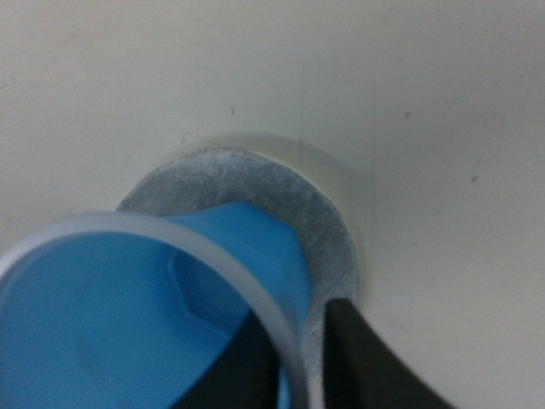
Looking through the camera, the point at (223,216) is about 16.6 cm away.
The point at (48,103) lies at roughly 17.5 cm from the camera.
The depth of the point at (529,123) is 16.0 cm.
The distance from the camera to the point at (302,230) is 16.7 cm.
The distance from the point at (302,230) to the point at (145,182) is 5.5 cm.
